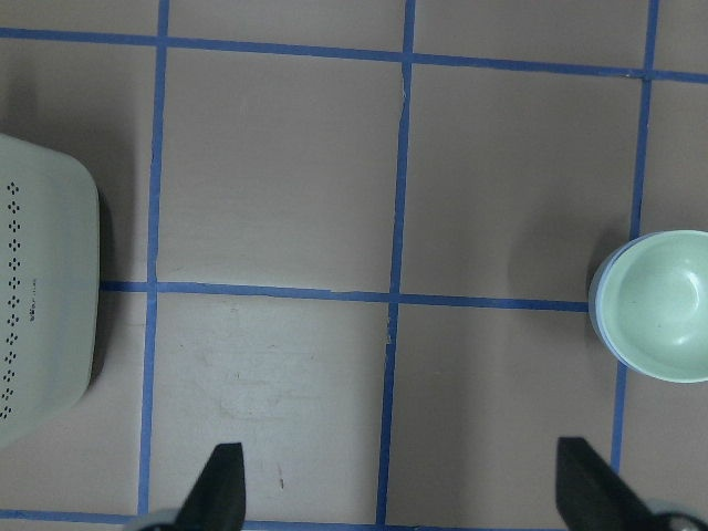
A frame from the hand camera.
**closest to cam between the spot at pixel (11,272) and the green bowl located at (664,304)?
[A] the green bowl located at (664,304)
[B] the spot at pixel (11,272)**
[B] the spot at pixel (11,272)

**Quick one: depth of the spot at pixel (102,165)?
[A] 145.0 centimeters
[B] 84.9 centimeters
[C] 49.7 centimeters
[D] 29.1 centimeters**
[C] 49.7 centimeters

**What is the direct line distance between the green bowl located at (664,304) and the spot at pixel (12,168)?
[A] 58.7 centimeters
[B] 28.5 centimeters**
[A] 58.7 centimeters

**How far would I have to move to get from the spot at pixel (102,165) to the spot at pixel (475,189) in a straight line?
[A] 17.7 centimeters
[B] 36.6 centimeters**
[B] 36.6 centimeters

**Give me the depth of the spot at pixel (643,377).
[A] 24.8 centimeters
[B] 52.8 centimeters
[C] 36.2 centimeters**
[B] 52.8 centimeters

**what depth is the spot at pixel (384,326) at
[A] 51.3 centimeters
[B] 215.7 centimeters
[C] 442.1 centimeters
[D] 105.2 centimeters**
[A] 51.3 centimeters

